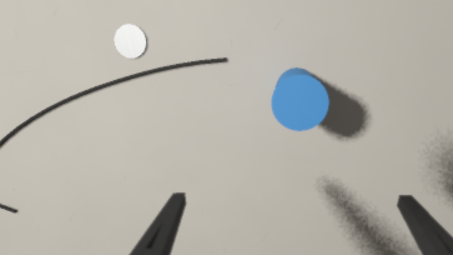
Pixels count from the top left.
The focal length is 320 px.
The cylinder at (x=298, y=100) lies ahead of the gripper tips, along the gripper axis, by 6.5 centimeters.
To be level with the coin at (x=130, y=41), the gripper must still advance 14.8 centimeters.
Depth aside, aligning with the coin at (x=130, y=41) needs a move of 11.2 centimeters left and 2.7 centimeters up.
